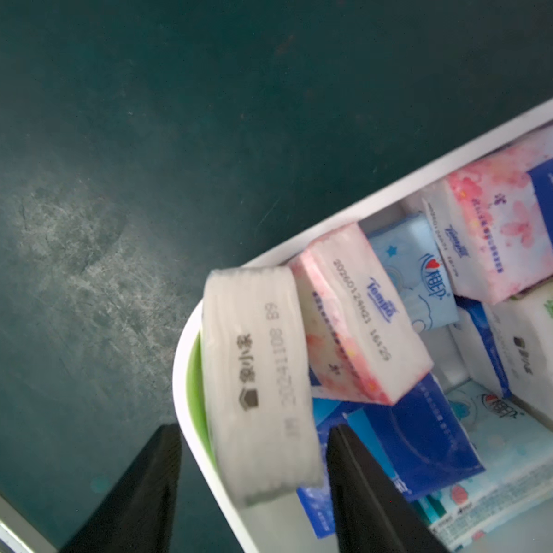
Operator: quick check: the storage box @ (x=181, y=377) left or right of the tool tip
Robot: left
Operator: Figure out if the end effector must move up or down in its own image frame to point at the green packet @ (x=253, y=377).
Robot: up
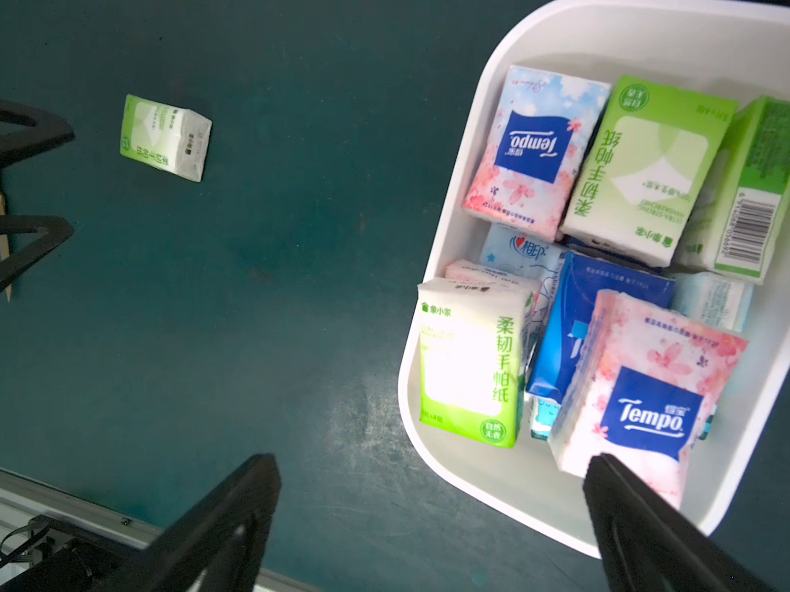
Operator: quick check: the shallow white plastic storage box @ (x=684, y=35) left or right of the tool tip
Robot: right
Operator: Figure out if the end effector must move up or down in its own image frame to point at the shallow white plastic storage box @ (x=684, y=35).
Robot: up
